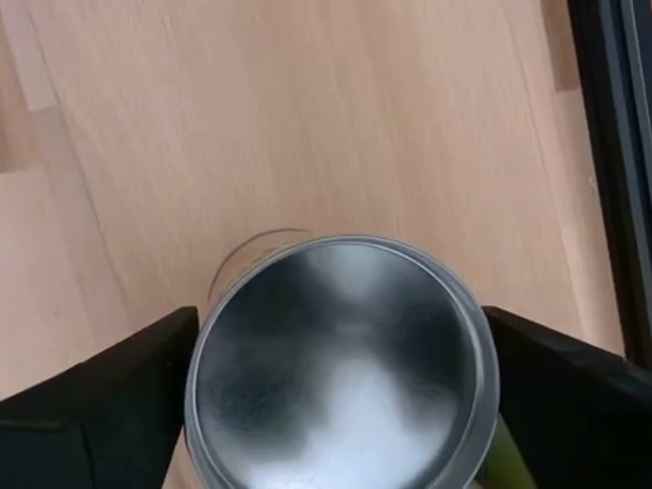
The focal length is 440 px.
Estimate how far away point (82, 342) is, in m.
0.22
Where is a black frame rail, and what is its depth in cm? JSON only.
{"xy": [632, 177], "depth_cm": 24.1}
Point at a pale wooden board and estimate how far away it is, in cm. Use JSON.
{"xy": [277, 122], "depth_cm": 18.6}
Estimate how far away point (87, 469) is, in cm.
6.1
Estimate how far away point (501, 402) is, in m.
0.10
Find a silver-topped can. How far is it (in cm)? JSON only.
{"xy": [344, 366], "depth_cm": 9.8}
